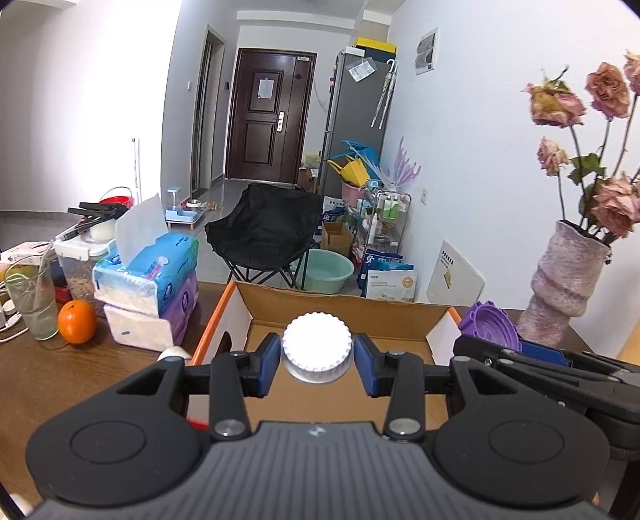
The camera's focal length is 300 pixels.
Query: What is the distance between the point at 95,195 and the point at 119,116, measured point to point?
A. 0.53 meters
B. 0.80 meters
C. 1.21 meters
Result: B
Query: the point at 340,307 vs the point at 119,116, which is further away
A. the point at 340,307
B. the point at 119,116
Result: B
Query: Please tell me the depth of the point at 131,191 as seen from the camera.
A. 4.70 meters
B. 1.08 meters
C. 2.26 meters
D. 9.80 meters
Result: C
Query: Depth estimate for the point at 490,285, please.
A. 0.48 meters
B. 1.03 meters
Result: B
